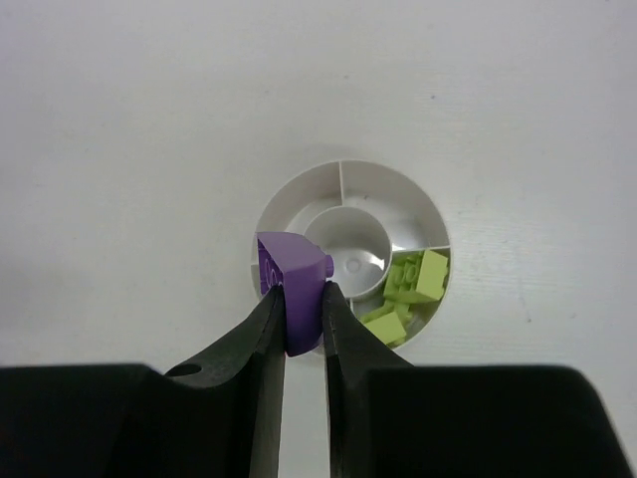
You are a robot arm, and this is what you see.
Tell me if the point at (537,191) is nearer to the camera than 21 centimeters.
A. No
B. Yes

A

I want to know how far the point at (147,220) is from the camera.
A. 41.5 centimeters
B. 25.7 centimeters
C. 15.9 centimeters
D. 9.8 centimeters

A

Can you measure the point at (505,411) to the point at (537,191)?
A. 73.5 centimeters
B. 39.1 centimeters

B

